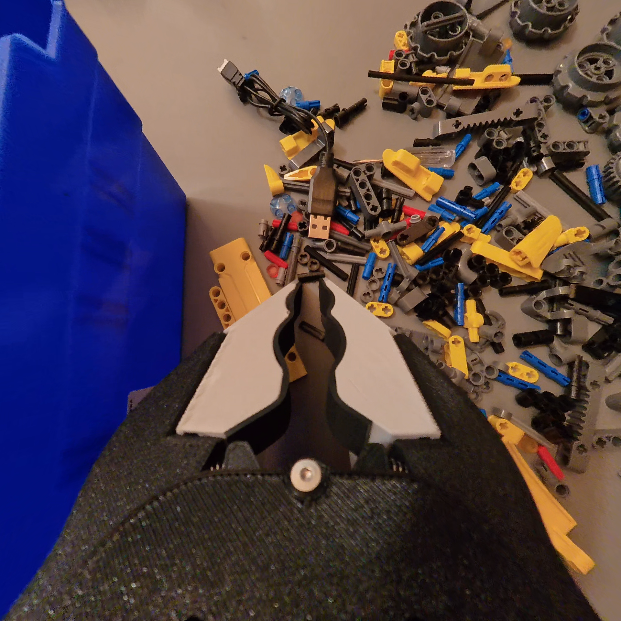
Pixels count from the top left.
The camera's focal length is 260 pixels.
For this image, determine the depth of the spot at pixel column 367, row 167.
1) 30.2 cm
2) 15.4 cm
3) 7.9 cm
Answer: 2)
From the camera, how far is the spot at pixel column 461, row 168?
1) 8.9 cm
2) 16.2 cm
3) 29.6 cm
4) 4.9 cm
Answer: 2)
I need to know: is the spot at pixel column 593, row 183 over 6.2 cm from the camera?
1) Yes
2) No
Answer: 1)
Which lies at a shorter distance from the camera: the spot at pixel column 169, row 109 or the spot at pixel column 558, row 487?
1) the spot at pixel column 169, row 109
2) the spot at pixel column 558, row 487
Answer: 2)
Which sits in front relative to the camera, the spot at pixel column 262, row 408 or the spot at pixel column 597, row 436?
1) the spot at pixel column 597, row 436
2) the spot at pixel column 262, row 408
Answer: 2)
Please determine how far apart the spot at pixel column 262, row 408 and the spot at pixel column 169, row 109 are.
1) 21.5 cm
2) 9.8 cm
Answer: 1)
